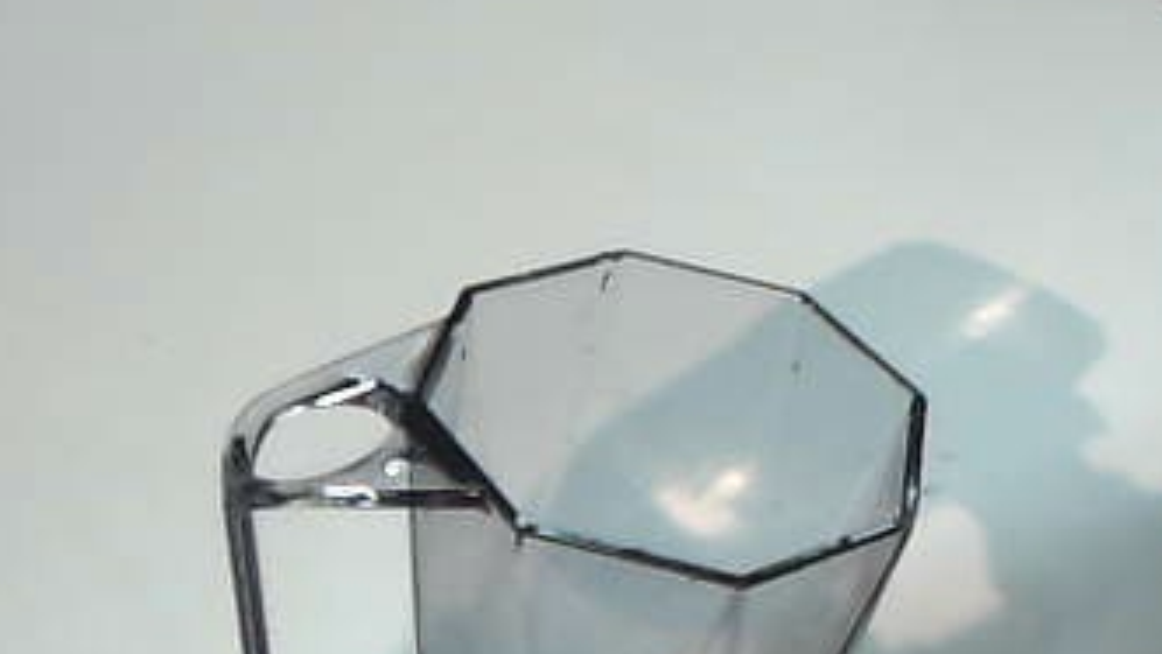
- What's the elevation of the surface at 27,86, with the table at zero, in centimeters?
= 0.0
